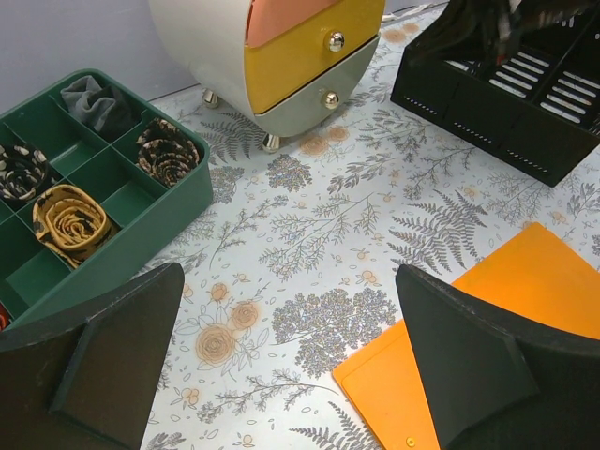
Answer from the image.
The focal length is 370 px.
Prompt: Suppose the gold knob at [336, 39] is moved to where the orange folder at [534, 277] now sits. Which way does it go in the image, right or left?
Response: Right

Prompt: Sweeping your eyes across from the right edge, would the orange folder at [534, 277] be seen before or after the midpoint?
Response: Before

